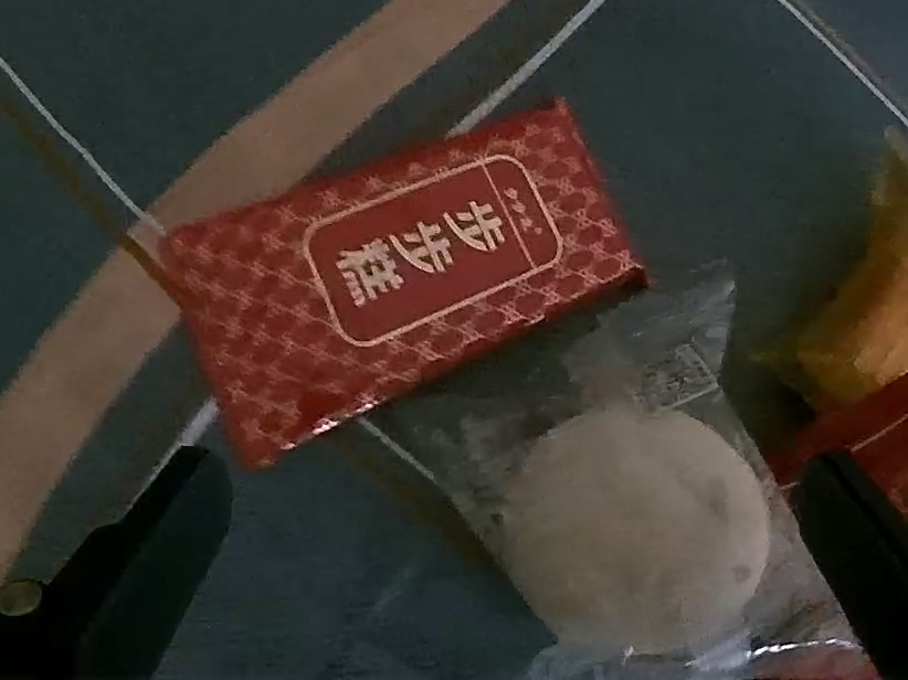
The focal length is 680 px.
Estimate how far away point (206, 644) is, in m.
0.127
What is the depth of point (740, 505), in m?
0.125
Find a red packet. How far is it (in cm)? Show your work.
Location: (331, 296)
Edge pixels: (356, 171), (443, 372)
Span in the image = √((443 - 356)² + (372 - 171)²) = 219 px
Real span ≈ 5.4 cm
Distance = focal length × real span / span in the image = 680 × 5.4 / 219 = 16.8 cm
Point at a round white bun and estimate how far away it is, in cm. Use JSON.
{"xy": [632, 521], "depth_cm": 11.8}
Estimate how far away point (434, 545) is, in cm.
15.1
